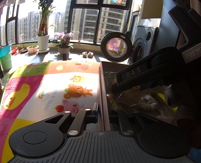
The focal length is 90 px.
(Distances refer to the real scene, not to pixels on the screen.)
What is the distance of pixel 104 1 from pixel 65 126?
7.675 feet

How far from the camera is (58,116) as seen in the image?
0.079 metres

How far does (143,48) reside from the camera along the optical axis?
1010 millimetres

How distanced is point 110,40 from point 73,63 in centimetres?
119.7

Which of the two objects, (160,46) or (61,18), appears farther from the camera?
(61,18)

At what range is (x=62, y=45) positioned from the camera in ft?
5.695

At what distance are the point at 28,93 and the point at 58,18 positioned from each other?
2371mm

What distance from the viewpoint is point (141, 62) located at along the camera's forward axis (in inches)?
4.50

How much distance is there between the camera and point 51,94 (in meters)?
0.206

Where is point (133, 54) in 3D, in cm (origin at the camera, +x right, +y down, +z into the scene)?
(49.8, -43.1, 134.1)

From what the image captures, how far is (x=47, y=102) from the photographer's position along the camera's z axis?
0.182m

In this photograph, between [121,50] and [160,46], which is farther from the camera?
[121,50]

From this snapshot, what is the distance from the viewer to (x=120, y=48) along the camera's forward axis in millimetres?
1442

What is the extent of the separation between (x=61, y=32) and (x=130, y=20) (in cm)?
165.6

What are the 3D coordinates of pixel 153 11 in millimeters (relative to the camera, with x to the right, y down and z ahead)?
(815, -1096, 955)

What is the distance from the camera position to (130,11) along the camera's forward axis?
63.39 inches

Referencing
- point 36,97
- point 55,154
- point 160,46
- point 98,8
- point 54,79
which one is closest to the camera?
point 55,154
